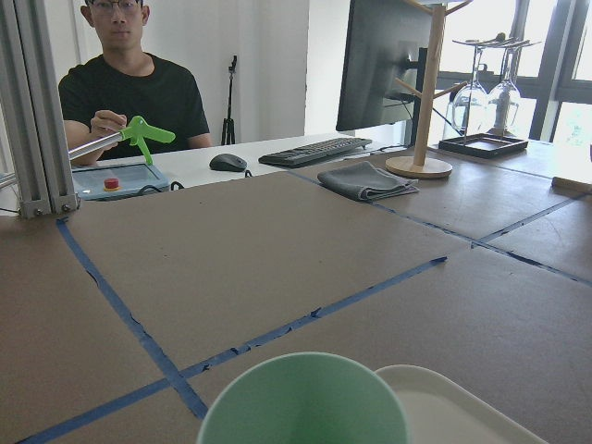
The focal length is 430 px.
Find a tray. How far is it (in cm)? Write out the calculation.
Pixel: (484, 145)
Opposite edges: (438, 145), (526, 145)
Span in pixels = 526 - 438 = 88 px
Actual span ≈ 22.3 cm
Depth = focal length * actual span / span in pixels = 430 * 22.3 / 88 = 109.0 cm
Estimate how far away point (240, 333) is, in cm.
34.8
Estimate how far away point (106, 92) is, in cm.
139.2
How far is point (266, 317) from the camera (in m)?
0.37
